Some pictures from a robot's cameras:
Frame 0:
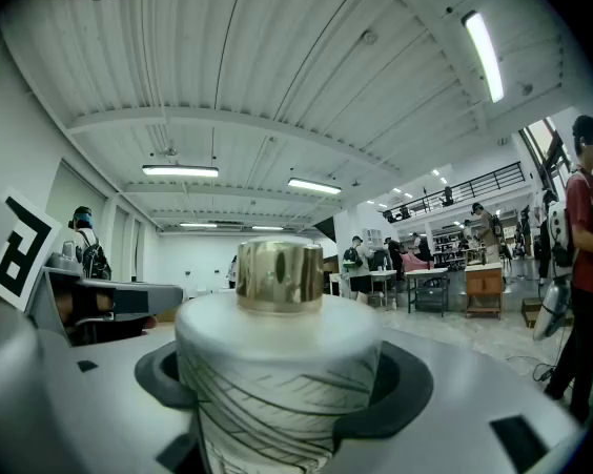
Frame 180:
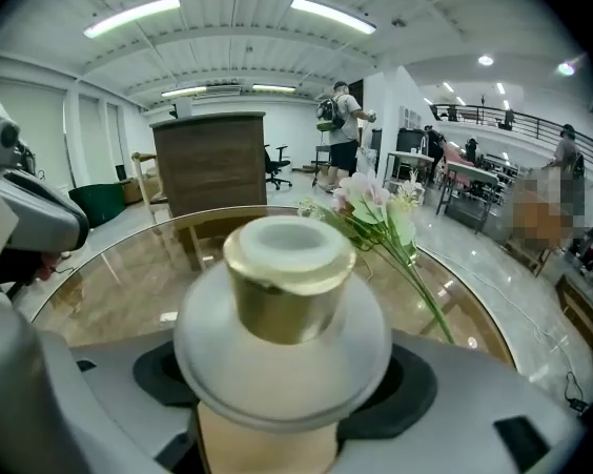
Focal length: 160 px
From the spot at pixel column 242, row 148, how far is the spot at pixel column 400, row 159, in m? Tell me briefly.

3.1 m or so.

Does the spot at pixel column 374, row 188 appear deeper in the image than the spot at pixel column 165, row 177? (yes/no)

No

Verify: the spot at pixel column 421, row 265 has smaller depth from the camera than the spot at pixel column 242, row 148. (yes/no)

Yes

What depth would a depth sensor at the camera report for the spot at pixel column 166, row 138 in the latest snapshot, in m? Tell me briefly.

Roughly 0.5 m from the viewpoint.

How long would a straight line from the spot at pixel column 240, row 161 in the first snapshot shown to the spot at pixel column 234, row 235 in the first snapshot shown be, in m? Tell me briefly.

Estimated: 3.7 m.

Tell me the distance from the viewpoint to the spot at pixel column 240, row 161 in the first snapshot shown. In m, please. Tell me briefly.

I'd say 2.4 m.

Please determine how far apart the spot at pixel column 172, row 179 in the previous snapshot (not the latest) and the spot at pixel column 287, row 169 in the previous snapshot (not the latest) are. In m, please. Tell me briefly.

About 2.3 m apart.

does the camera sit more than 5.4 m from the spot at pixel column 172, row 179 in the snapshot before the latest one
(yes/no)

No

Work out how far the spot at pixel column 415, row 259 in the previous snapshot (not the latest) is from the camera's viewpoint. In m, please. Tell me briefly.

3.3 m.

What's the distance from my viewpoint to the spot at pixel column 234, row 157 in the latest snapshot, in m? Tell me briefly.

Depth: 0.6 m.

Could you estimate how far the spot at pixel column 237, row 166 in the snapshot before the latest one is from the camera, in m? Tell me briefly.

I'd estimate 2.6 m.

